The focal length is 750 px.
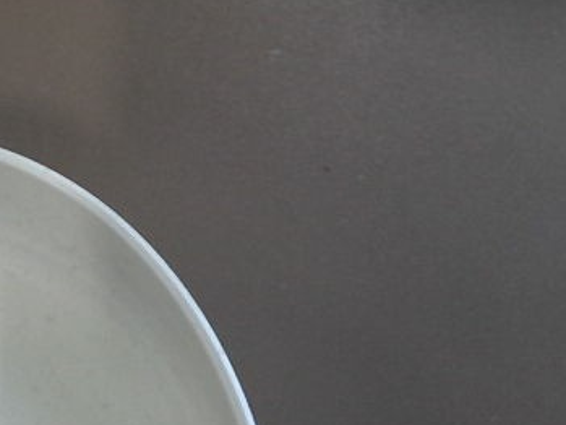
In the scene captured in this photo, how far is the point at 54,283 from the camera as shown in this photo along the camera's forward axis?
7.76 inches

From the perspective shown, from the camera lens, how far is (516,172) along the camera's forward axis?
0.206 meters

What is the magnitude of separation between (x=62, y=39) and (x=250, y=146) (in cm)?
6.7

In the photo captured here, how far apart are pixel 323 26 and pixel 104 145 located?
0.236 ft

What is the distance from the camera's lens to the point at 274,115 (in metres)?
0.212

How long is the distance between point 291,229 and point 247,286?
2.0 cm

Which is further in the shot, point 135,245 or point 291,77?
point 291,77

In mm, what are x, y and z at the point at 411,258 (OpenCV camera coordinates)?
(34, 12, 205)

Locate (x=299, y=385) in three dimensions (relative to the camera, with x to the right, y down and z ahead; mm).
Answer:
(4, 45, 202)

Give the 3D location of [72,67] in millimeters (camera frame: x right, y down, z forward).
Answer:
(-63, -44, 219)

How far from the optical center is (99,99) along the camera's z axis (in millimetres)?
217

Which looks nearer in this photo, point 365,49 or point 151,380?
point 151,380

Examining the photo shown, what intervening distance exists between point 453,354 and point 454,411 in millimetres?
14

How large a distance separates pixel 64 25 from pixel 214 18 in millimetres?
47

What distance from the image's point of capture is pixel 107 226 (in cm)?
19.3

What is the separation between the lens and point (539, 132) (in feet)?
0.681

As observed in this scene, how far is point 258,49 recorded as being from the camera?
0.215 meters

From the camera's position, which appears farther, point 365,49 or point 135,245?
point 365,49

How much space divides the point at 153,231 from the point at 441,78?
91 mm

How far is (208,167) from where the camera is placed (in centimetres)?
21.1

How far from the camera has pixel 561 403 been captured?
199 mm
